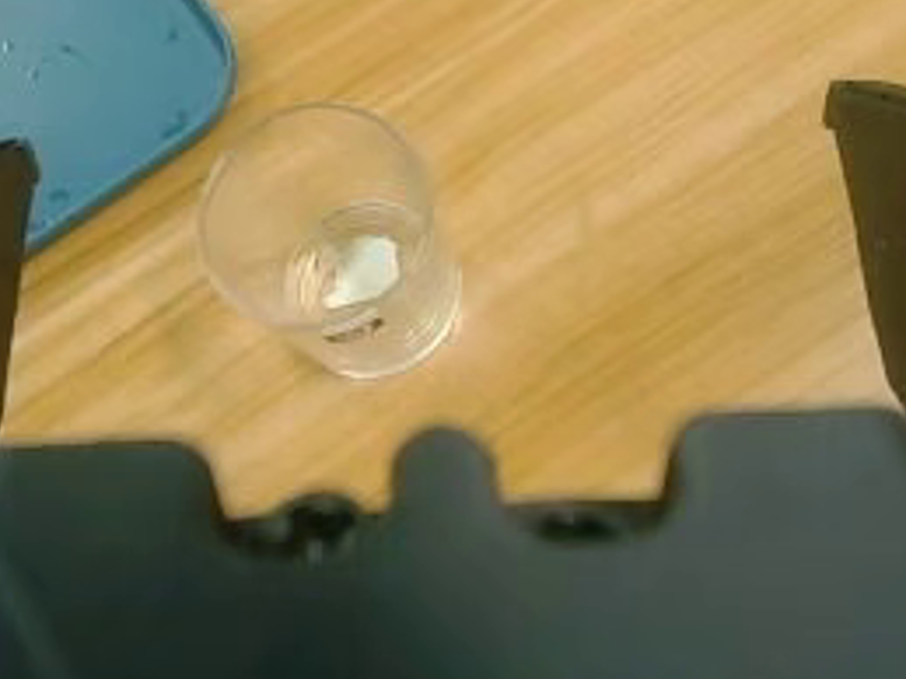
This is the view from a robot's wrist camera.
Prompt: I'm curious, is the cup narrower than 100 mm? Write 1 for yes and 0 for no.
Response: 1

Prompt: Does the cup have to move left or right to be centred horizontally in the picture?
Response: right

